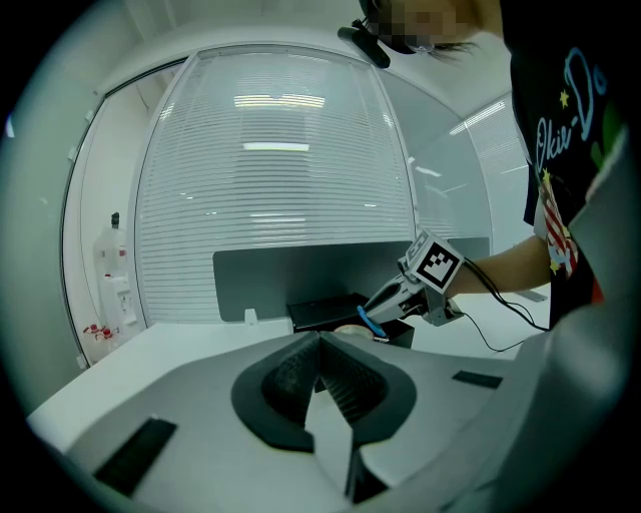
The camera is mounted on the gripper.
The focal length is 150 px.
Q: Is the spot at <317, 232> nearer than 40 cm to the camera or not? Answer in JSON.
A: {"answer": false}
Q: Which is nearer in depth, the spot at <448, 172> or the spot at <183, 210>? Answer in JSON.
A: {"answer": "spot at <183, 210>"}
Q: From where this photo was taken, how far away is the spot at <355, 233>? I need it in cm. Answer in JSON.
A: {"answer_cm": 59.0}
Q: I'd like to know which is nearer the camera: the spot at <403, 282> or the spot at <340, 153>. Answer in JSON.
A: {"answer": "spot at <403, 282>"}
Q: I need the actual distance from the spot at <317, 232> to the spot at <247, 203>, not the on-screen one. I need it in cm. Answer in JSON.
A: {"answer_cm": 27.3}
